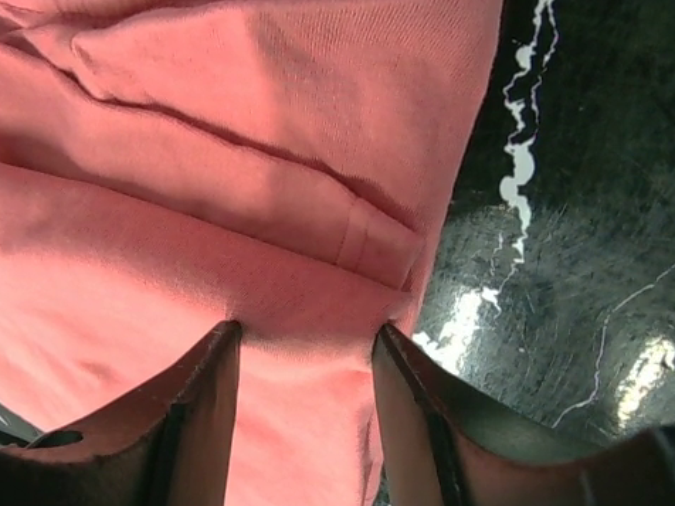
**By how much does the camera's distance to the point at (580, 367) exceed its distance to the point at (179, 467) in m?**
Roughly 0.095 m

**By how much does the camera's distance to the point at (369, 403) exceed its distance to the point at (525, 194) in m?**
Roughly 0.037 m

**From where this photo was taken, how far away is the point at (461, 277) in m?**
Roughly 0.168 m

**What's the camera's distance to the point at (324, 183) in m?**
Roughly 0.148 m

**What's the camera's distance to the point at (609, 346) in m?**
Roughly 0.166 m

